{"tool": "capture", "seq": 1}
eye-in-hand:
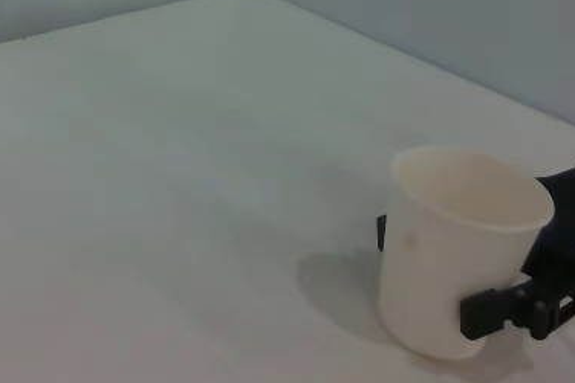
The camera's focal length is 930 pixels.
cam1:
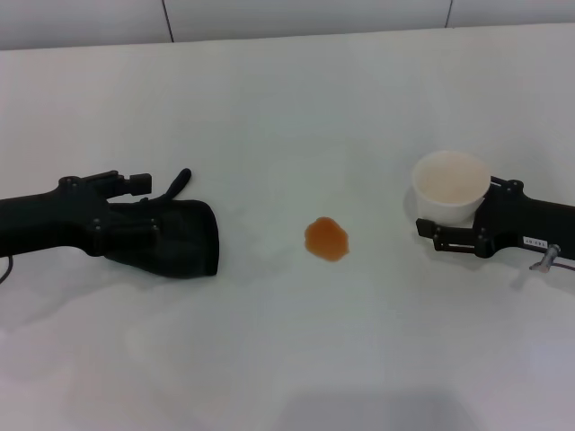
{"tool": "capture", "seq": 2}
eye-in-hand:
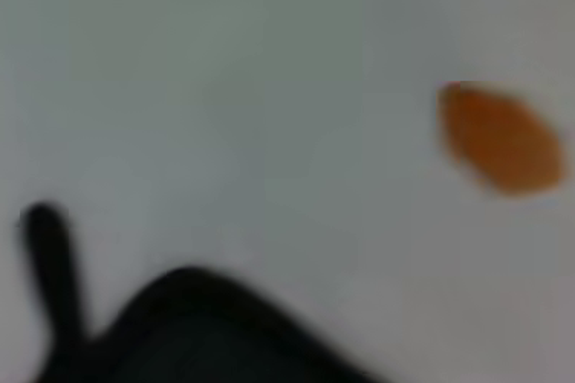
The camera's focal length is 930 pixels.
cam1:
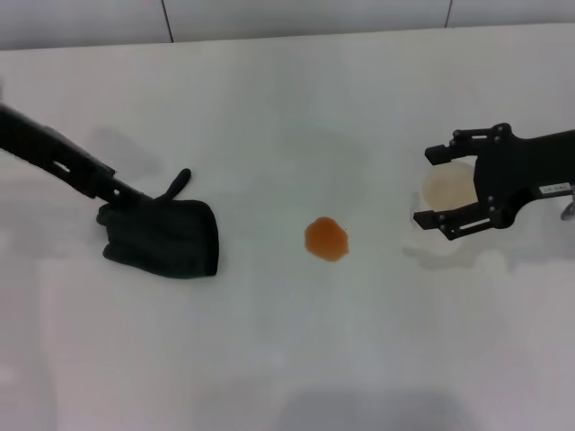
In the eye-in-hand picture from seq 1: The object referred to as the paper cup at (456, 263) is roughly 10cm long.
